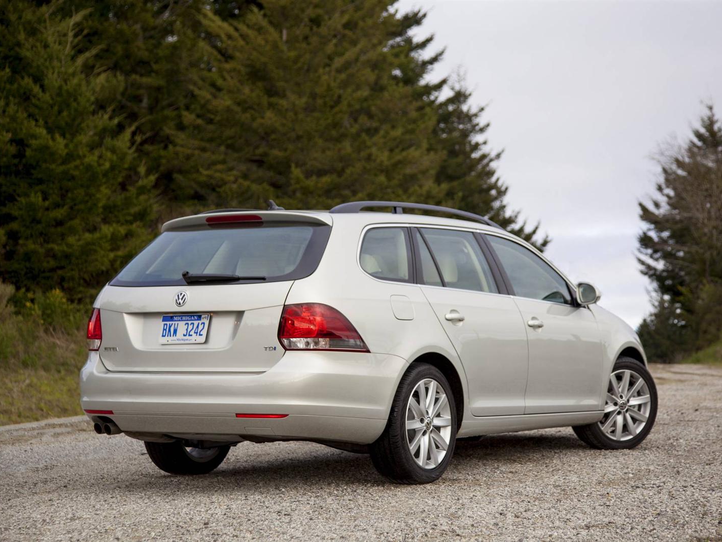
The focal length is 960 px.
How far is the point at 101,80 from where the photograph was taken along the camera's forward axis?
66.0 ft

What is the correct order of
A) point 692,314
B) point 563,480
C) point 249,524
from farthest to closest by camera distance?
point 692,314, point 563,480, point 249,524

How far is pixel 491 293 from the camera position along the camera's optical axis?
22.7ft

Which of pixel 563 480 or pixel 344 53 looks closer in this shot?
pixel 563 480

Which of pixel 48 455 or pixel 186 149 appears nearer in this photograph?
pixel 48 455

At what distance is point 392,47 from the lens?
165 feet

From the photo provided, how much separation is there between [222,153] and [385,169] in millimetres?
5313

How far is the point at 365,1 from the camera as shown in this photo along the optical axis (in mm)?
35595

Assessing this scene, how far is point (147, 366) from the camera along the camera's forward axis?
5786 millimetres

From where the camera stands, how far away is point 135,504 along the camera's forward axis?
556cm

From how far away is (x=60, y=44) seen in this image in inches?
790

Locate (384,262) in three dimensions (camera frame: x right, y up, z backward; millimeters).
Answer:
(154, 56, -6178)

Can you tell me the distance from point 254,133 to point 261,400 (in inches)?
980

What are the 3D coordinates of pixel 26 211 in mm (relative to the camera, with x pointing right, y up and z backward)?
(-6507, 1154, -18725)

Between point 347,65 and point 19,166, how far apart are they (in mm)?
16514

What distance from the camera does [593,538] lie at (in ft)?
14.7

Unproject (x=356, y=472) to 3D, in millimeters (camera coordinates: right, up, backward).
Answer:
(-29, -1422, -6767)

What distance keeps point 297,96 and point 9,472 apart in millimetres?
22709

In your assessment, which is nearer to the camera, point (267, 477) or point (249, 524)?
point (249, 524)

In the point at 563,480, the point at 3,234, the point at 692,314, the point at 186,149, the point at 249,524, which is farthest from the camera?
the point at 692,314

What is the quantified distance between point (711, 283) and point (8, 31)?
123 ft

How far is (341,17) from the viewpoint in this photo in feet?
106

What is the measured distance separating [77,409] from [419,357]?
295 inches
